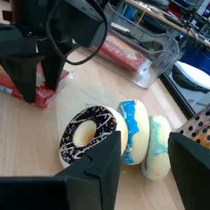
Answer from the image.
Q1. camera to the spot at pixel x=160, y=42 distance pls
(1) 0.600 m
(2) 0.390 m
(3) 0.922 m
(4) 0.254 m
A1. 1

Q2. Is the chocolate sprinkled doughnut seen at x=87, y=137 less than 0.52 m from the camera?
(1) No
(2) Yes
A2. 2

Q3. what is distance of the spot at pixel x=201, y=42 to the camera
(1) 2.451 m
(2) 4.744 m
(3) 9.181 m
A3. 1

Q4. distance from camera to the spot at pixel x=59, y=157?
(1) 0.210 m
(2) 0.353 m
A4. 1

Q5. If I'm looking through this camera, how far away is the spot at pixel x=184, y=82?
(1) 0.873 m
(2) 1.536 m
(3) 2.703 m
A5. 2

Q6. How far does the camera sit from the spot at pixel x=186, y=32?
(1) 1.092 m
(2) 2.250 m
(3) 0.530 m
A6. 2

Q7. Depth-wise, the spot at pixel x=184, y=101 or the spot at pixel x=142, y=146: which comes first?
(1) the spot at pixel x=184, y=101
(2) the spot at pixel x=142, y=146
A7. 2

Q8. Estimate, in the real 3D scene, the distance from the chocolate sprinkled doughnut seen at x=87, y=137 to the spot at pixel x=160, y=42.
(1) 0.501 m
(2) 0.937 m
A8. 1

